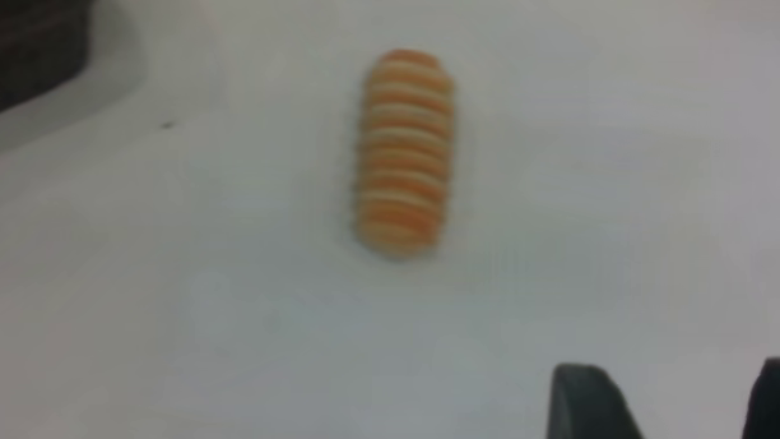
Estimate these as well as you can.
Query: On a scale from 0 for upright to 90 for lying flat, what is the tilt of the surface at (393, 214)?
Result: 73 deg
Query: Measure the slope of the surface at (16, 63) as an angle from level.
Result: 76 deg
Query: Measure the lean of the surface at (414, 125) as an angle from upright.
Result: 81 deg
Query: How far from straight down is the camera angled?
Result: 28 deg
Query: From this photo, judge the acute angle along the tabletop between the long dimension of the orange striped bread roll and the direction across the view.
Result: 85 deg
